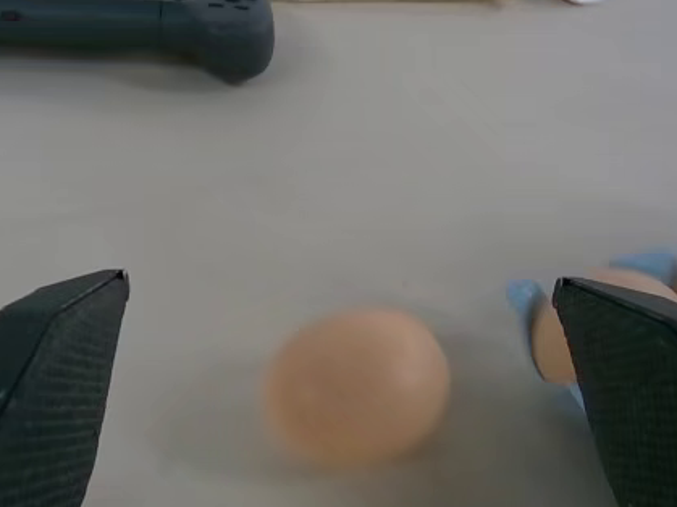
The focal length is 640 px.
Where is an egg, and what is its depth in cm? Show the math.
Pixel: (359, 383)
Endpoints: (265, 411), (448, 365)
Span in the image = √((448 - 265)² + (411 - 365)²) = 189 px
Real span ≈ 4.9 cm
Depth = focal length · real span / span in the image = 640 · 4.9 / 189 = 16.6 cm
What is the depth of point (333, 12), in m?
0.432
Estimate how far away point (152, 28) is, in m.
0.340
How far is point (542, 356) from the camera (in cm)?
16.3
